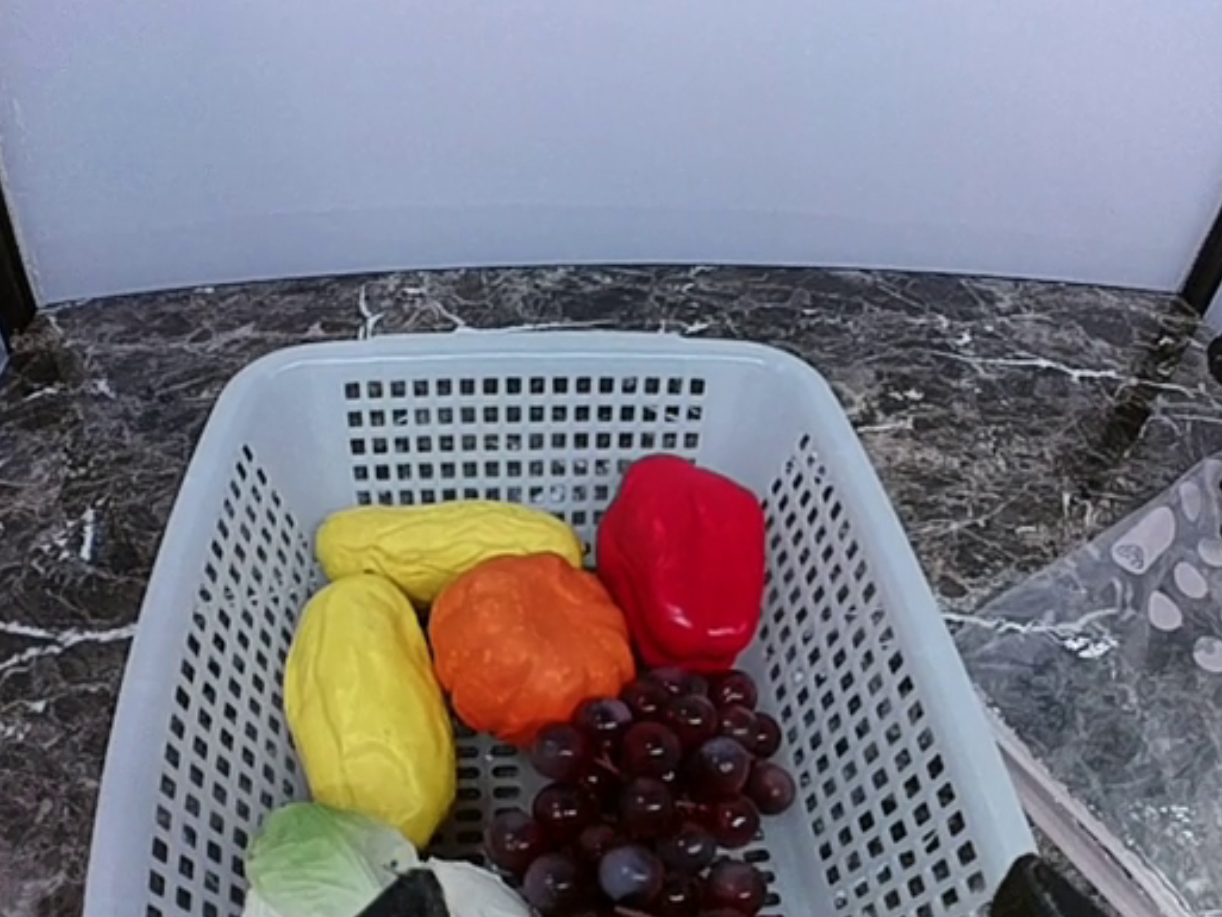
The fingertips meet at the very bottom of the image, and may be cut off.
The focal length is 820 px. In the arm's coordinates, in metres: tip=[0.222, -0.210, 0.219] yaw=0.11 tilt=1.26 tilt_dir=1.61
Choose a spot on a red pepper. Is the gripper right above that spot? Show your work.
Red pepper: pixel (682, 532)
Going straight down, the gripper lands: below the picture
Offset right in the picture ≈ 0.012 m
Offset up in the picture ≈ 0.200 m
Picture right, in the arm's axes = (cos(yaw), sin(yaw)) = (cos(0.11), sin(0.11)) = (0.994, 0.110)
Picture up, in the arm's axes = (-sin(yaw), cos(yaw)) = (-0.110, 0.994)
Move = offset right × picture right + offset up × picture up = 0.012 × (0.994, 0.110) + 0.200 × (-0.110, 0.994) = (-0.010, 0.200) m
Goal = tip + move = (0.222, -0.210) + (-0.010, 0.200) = (0.212, -0.010) m
Length of the move = √((-0.010)² + 0.200²) = 0.200 m
Lined up (within 0.02 m)? 0.200 ≥ 0.02, so no
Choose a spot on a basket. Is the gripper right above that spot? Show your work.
Basket: pixel (903, 832)
Going straight down, the gripper lands: below the picture
Offset right in the picture ≈ 0.093 m
Offset up in the picture ≈ 0.077 m
Picture right, in the arm's axes = (cos(yaw), sin(yaw)) = (cos(0.11), sin(0.11)) = (0.994, 0.110)
Picture up, in the arm's axes = (-sin(yaw), cos(yaw)) = (-0.110, 0.994)
Move = offset right × picture right + offset up × picture up = 0.093 × (0.994, 0.110) + 0.077 × (-0.110, 0.994) = (0.084, 0.087) m
Goal = tip + move = (0.222, -0.210) + (0.084, 0.087) = (0.306, -0.123) m
Length of the move = √(0.084² + 0.087²) = 0.121 m
Lined up (within 0.02 m)? 0.121 ≥ 0.02, so no
